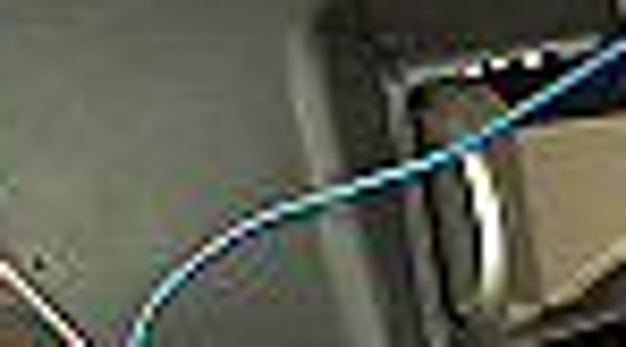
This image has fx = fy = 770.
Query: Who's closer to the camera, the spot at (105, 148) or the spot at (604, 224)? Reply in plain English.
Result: The spot at (604, 224) is closer to the camera.
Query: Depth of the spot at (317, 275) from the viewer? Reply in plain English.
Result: Roughly 38.9 cm.
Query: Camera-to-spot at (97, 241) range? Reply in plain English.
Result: Close to 37.7 cm.
